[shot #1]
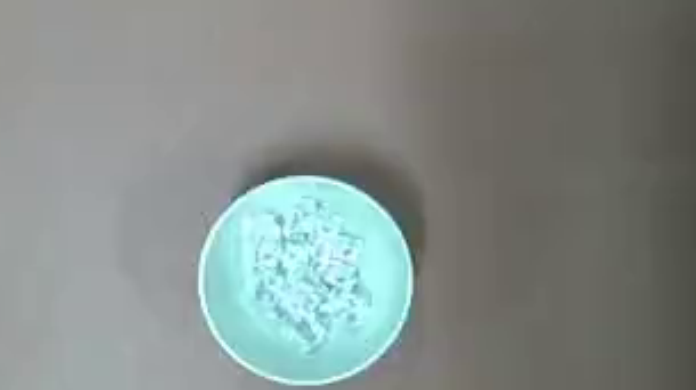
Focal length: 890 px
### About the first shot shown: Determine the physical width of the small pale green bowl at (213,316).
About 13.8cm

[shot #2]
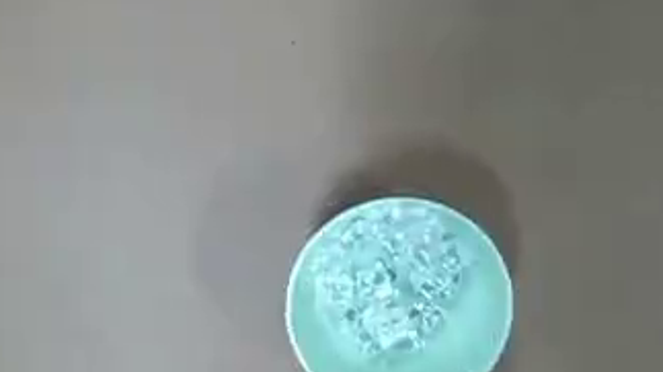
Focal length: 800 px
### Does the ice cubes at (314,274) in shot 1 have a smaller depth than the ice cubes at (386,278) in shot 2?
No

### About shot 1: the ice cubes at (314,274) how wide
About 7.5cm

